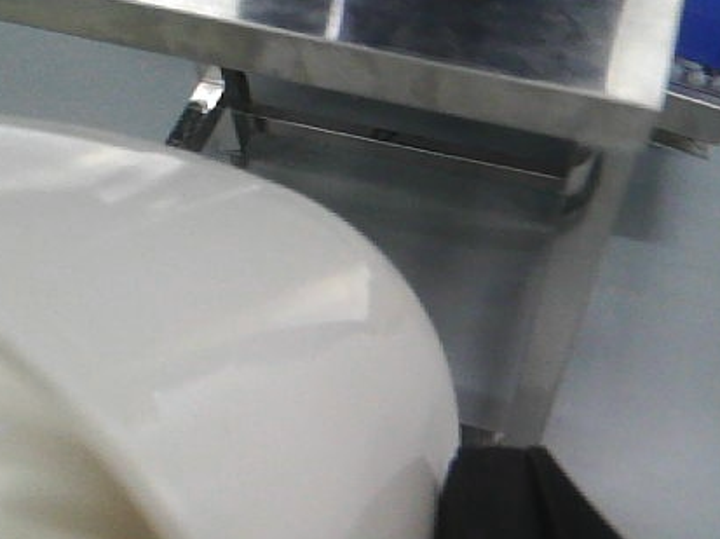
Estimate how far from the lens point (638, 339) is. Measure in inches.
49.8
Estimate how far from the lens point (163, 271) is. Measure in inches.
3.8
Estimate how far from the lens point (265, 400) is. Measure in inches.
3.6
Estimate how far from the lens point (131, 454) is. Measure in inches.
3.0
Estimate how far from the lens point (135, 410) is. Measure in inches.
3.1
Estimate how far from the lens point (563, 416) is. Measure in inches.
48.2
